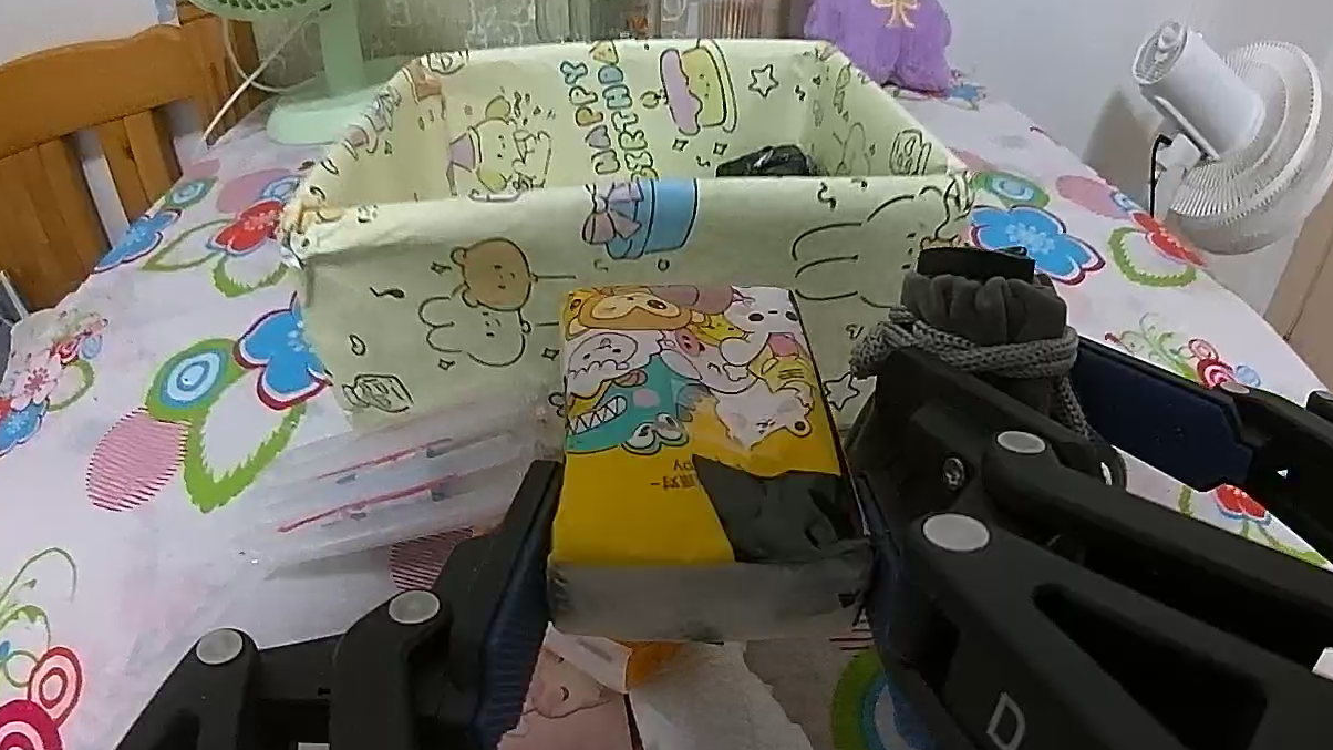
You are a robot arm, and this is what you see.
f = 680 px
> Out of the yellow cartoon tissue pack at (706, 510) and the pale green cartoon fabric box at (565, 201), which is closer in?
yellow cartoon tissue pack
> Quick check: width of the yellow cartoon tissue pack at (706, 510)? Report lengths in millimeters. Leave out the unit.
43
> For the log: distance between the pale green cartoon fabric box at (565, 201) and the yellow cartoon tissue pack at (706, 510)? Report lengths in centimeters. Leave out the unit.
9.3
